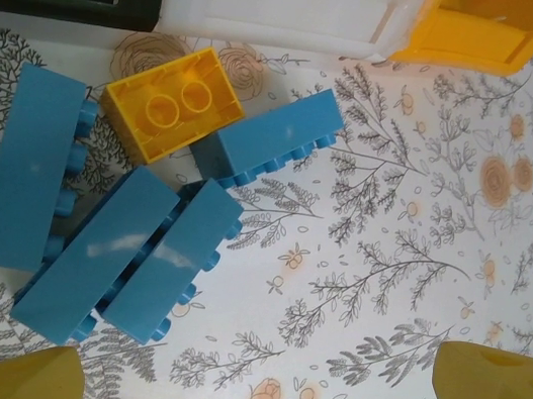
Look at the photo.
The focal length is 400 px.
Going left to right through the image, is the orange-yellow lego @ 164,107 the first of the orange-yellow lego @ 164,107 and the long blue lego @ 50,112 you would count?

No

Of the orange-yellow lego @ 164,107 or the long blue lego @ 50,112, which would a left-moving sweep hit last?

The long blue lego

